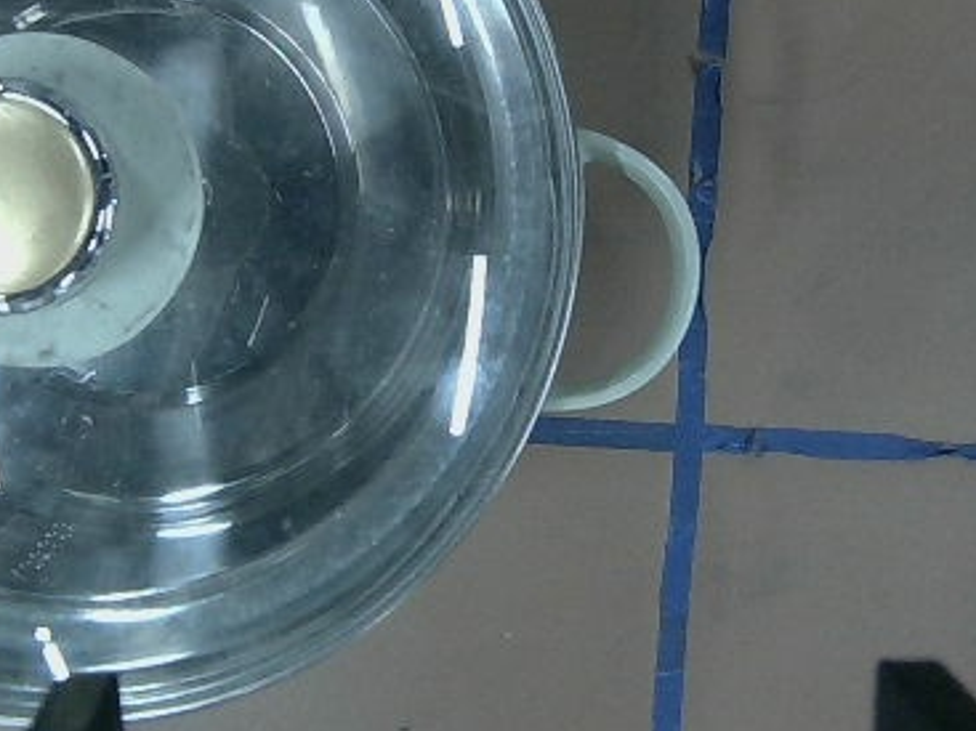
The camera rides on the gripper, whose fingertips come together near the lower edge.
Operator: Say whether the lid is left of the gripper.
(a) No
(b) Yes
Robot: b
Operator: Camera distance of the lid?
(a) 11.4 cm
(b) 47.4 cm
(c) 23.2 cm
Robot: c
